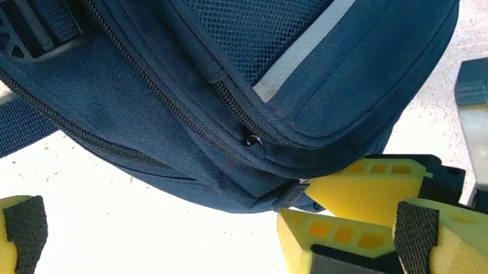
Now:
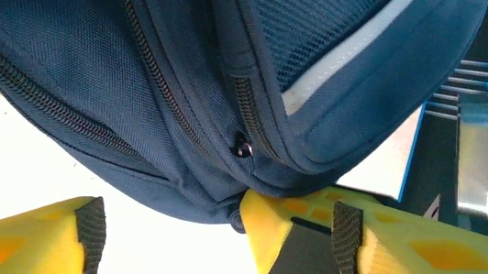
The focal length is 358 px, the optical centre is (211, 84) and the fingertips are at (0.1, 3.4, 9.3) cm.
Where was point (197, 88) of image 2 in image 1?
[195, 99]
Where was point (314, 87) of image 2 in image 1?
[285, 75]
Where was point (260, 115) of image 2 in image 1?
[241, 106]
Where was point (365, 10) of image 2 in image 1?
[320, 3]
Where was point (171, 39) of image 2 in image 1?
[164, 70]
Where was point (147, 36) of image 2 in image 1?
[147, 73]
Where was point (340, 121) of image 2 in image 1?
[330, 97]
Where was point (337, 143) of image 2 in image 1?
[332, 117]
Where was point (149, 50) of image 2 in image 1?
[153, 83]
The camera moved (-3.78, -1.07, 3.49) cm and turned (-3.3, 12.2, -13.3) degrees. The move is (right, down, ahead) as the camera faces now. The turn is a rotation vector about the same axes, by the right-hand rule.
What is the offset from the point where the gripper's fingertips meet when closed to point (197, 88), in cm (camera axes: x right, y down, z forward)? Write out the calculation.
In image 1: (195, 99)
Lens distortion: small
Corrected for the turn = (195, 99) rotated by (3.3, -12.2, 13.3) degrees = (117, 65)
Disparity in x = 117 - 197 = -80 px
Pixels from centre = 117 - 211 = -94 px
Depth = (focal length * move right - pixels from centre * move ahead) / disparity = (358 * (-3.78) - (-94) * 3.49) / (-80) = (-1353.24 - (-328.06)) / (-80) = -1025.18 / (-80) = 12.8 cm
Right of the camera = (x - centre x) * depth / focal length = (197 - 211) * 12.8 / 358 = -0.5 cm
Down from the camera = (y - centre y) * depth / focal length = (88 - 84) * 12.8 / 358 = 0.1 cm
Offset = (right, down, depth) - fingertips = (-0.5, 0.1, 12.8) - (0.1, 3.4, 9.3) = (-0.6, -3.3, 3.5) cm
Between the fingers? no
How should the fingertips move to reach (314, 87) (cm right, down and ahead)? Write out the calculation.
In image 1: (285, 75)
Lens distortion: small
Corrected for the turn = (285, 75) rotated by (3.3, -12.2, 13.3) degrees = (211, 63)
Disparity in x = 211 - 314 = -103 px
Pixels from centre = 211 - 211 = 0 px
Depth = (focal length * move right - pixels from centre * move ahead) / disparity = (358 * (-3.78) - 0 * 3.49) / (-103) = (-1353.24 - 0) / (-103) = -1353.24 / (-103) = 13.1 cm
Right of the camera = (x - centre x) * depth / focal length = (314 - 211) * 13.1 / 358 = 3.8 cm
Down from the camera = (y - centre y) * depth / focal length = (87 - 84) * 13.1 / 358 = 0.1 cm
Offset = (right, down, depth) - fingertips = (3.8, 0.1, 13.1) - (0.1, 3.4, 9.3) = (3.7, -3.3, 3.8) cm
Between the fingers? no
